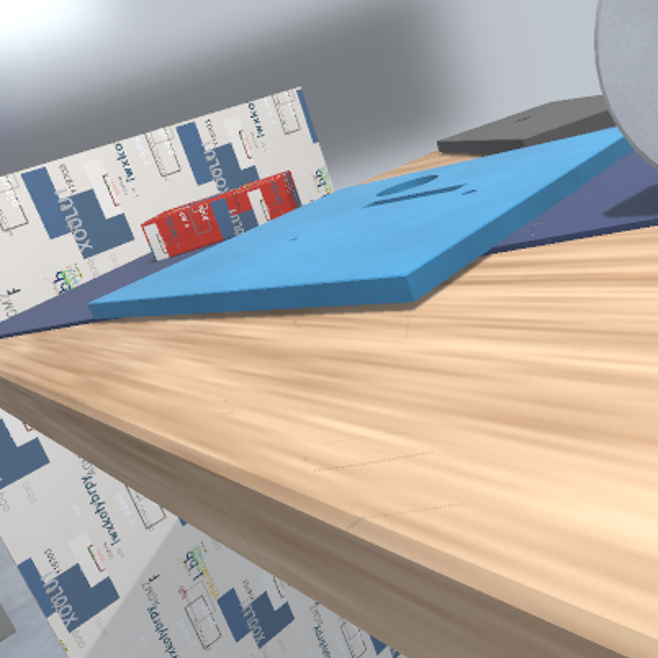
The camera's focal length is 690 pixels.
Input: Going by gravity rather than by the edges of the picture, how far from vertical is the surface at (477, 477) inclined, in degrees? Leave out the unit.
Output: 90
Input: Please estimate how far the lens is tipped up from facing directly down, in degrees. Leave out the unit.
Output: 74
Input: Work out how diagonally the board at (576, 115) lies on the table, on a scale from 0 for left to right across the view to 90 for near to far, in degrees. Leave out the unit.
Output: 82
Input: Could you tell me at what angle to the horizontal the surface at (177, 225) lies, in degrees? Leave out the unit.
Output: 90
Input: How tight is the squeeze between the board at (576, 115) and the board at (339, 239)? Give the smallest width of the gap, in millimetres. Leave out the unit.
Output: 29
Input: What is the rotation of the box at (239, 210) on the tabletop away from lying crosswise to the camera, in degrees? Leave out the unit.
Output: 3
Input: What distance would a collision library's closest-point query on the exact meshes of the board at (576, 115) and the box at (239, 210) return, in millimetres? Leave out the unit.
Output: 124
